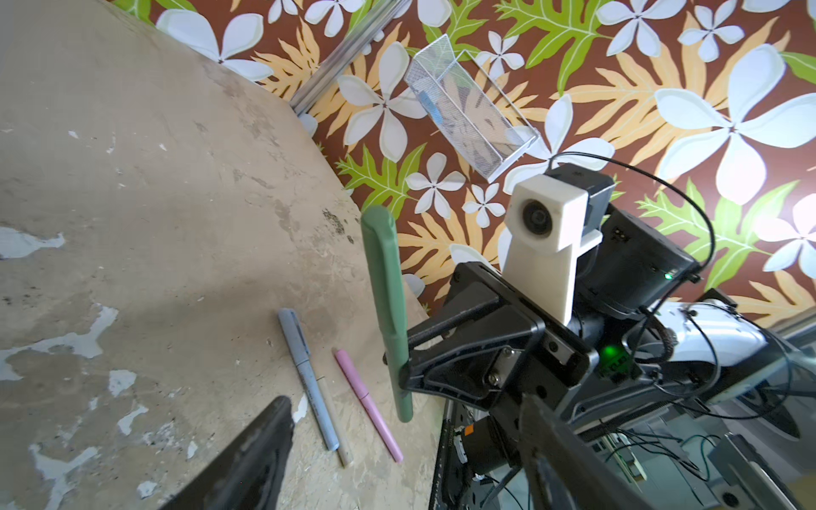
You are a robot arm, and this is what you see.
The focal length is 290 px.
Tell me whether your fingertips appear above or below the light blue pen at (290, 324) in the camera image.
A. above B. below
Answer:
B
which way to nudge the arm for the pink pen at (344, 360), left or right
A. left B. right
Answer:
A
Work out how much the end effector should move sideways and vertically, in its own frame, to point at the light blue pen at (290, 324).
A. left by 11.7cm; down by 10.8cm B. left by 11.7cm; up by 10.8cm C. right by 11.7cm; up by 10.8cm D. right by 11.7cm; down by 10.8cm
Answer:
A
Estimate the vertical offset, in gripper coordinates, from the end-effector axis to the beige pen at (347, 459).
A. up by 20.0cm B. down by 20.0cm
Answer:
B
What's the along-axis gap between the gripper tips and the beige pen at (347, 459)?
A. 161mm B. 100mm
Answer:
B
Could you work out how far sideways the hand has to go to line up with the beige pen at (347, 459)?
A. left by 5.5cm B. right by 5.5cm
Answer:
A
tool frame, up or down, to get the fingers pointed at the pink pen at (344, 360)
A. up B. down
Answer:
B
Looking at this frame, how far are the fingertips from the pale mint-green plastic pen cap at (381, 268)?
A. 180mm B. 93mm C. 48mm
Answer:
C
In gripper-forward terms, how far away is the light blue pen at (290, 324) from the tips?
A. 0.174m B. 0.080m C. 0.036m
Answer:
A
